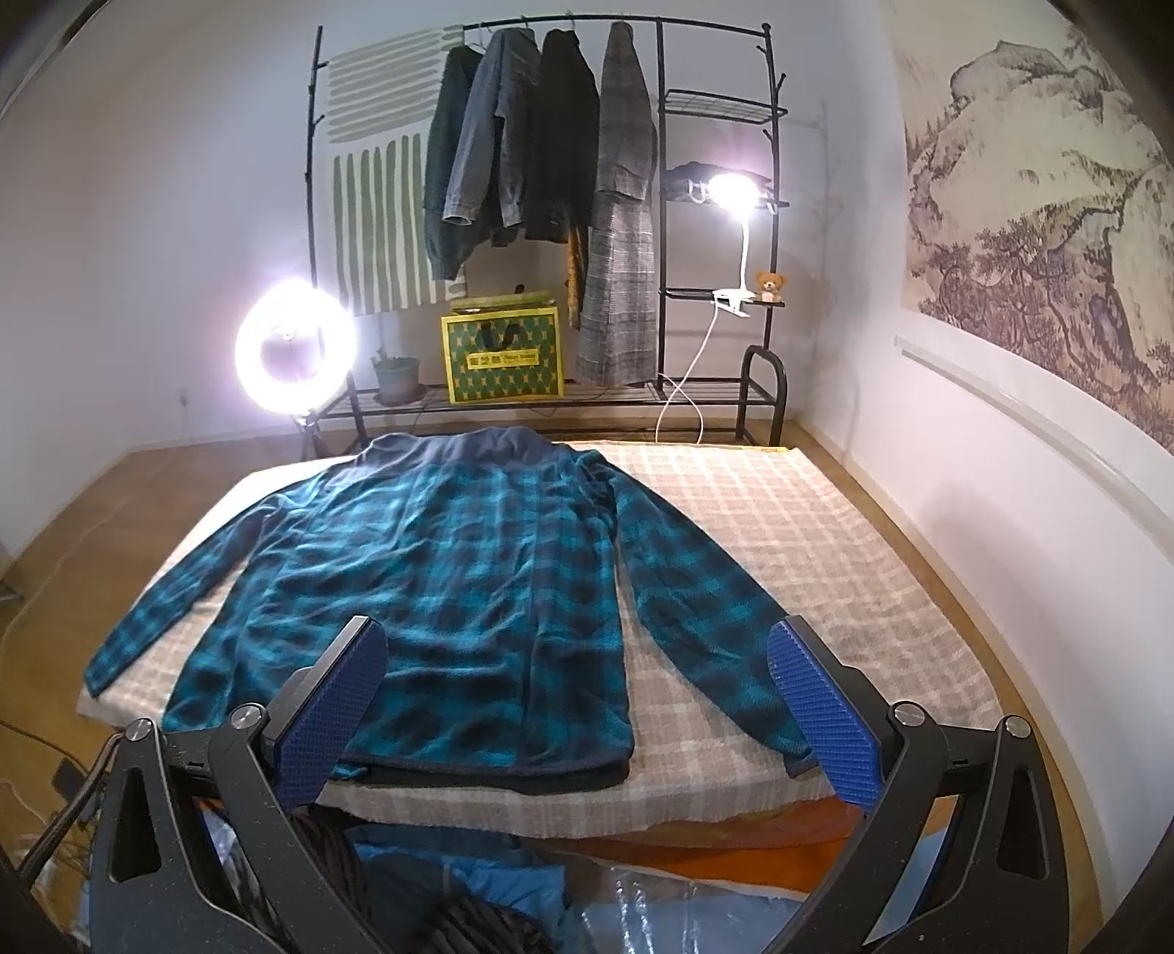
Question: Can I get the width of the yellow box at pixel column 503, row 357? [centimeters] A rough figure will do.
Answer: 33 cm

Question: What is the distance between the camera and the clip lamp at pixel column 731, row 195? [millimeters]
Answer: 832 mm

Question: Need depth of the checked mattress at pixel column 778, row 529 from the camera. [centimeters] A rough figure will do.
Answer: 59 cm

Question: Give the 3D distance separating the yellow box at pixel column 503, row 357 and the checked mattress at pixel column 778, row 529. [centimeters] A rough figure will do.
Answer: 88 cm

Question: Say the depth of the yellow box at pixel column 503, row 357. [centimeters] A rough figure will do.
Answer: 118 cm

